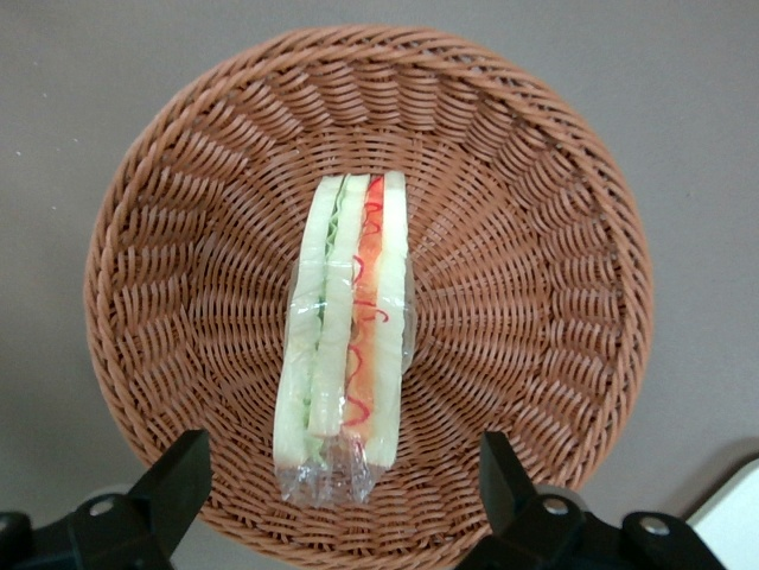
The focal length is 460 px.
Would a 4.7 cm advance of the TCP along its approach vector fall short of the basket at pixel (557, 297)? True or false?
true

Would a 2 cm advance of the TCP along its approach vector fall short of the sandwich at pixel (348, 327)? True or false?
true

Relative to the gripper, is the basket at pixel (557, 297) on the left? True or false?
false

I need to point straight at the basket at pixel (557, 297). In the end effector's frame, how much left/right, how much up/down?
11.6 cm right / 3.0 cm up

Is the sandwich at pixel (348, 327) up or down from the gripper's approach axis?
up

